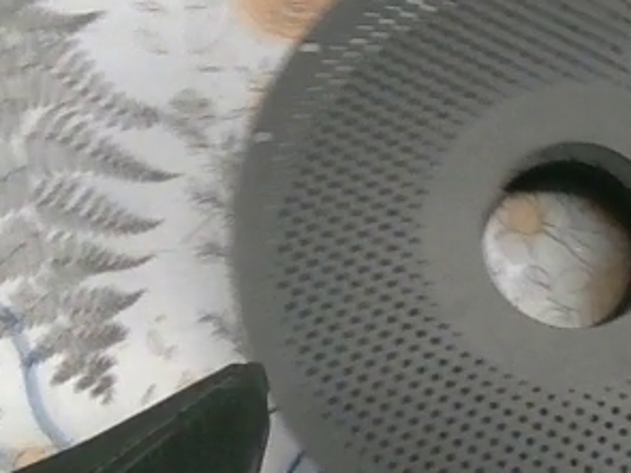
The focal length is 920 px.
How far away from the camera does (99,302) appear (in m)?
0.35

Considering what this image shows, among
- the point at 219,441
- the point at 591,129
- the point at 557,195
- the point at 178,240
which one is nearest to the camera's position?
the point at 219,441

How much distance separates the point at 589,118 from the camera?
26.4 centimetres

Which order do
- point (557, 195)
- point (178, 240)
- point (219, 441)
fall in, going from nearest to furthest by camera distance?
point (219, 441)
point (557, 195)
point (178, 240)

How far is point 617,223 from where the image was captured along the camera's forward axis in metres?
0.32

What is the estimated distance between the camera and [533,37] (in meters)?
0.27

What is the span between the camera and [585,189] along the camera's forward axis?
0.33 m

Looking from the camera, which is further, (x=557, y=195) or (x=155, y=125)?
(x=155, y=125)

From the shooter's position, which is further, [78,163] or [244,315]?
[78,163]

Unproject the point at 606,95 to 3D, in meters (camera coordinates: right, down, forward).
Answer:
(0.086, -0.042, 0.264)

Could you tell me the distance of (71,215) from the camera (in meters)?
0.36

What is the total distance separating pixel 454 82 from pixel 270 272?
0.08 meters

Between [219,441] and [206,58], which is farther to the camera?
[206,58]

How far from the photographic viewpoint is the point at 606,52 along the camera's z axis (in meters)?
0.27

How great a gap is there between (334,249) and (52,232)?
13.0 centimetres

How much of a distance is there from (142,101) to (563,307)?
6.70 inches

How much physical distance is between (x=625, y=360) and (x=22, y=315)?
0.704ft

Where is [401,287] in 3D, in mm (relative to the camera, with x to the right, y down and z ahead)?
(25, 15, 267)

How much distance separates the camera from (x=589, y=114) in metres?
0.26

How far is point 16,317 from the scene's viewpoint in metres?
0.36

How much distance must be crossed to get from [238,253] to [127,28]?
5.01 inches

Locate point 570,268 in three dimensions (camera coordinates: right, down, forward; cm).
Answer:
(9.2, 1.1, 32.3)

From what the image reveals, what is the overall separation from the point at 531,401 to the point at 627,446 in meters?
0.03
